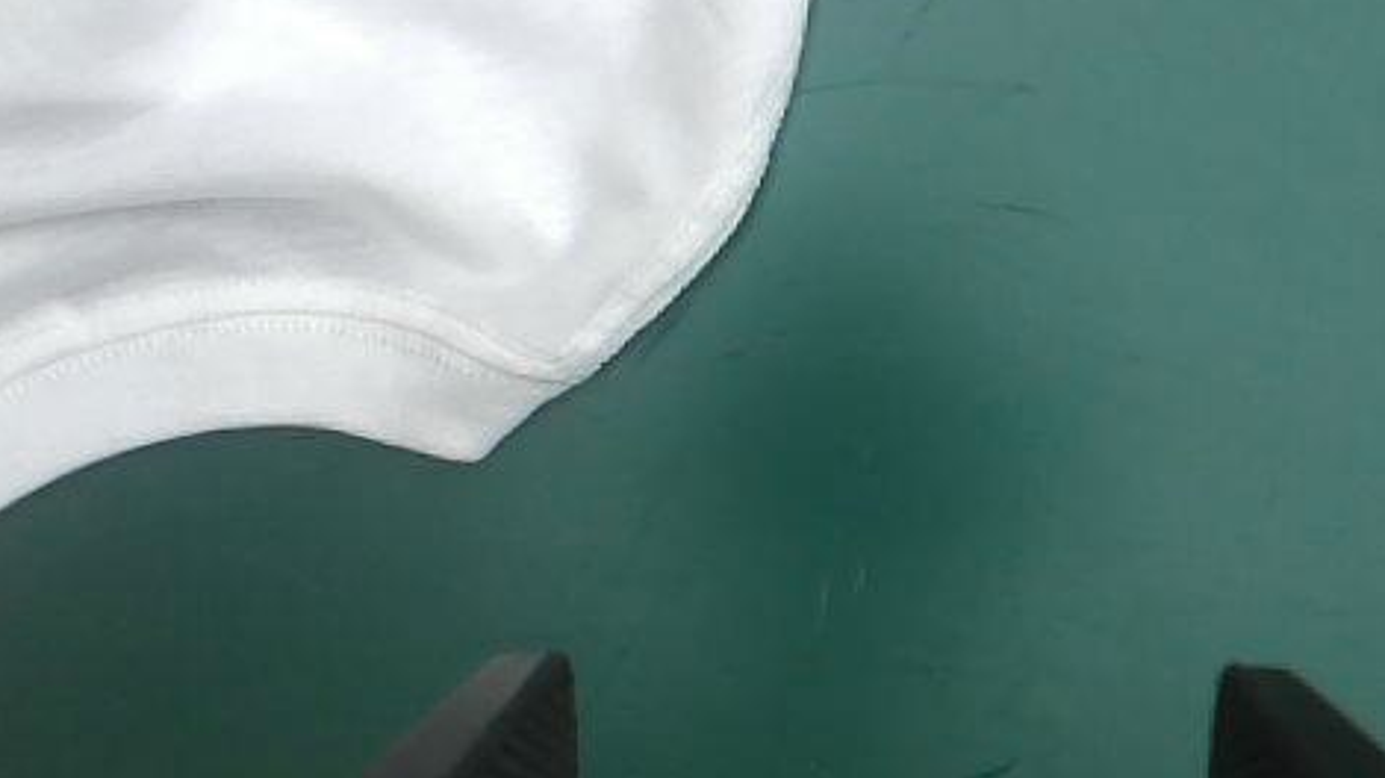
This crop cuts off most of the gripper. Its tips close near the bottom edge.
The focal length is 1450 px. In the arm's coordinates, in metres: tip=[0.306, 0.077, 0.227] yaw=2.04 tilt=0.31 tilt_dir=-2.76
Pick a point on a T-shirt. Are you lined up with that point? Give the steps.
T-shirt: at (366, 66)
Where the gripper would land: (859, 514)
Offset right in the image ≈ -0.088 m
Offset up in the image ≈ 0.077 m
Image right, in the arm's axes = (cos(yaw), sin(yaw)) = (cos(2.04), sin(2.04)) = (-0.452, 0.892)
Image up, in the arm's axes = (-sin(yaw), cos(yaw)) = (-0.892, -0.452)
Move = offset right × image right + offset up × image up = -0.088 × (-0.452, 0.892) + 0.077 × (-0.892, -0.452) = (-0.029, -0.113) m
Goal = tip + move = (0.306, 0.077) + (-0.029, -0.113) = (0.277, -0.036) m
Length of the move = √((-0.029)² + (-0.113)²) = 0.117 m
Lined up (within 0.02 m)? 0.117 ≥ 0.02, so no
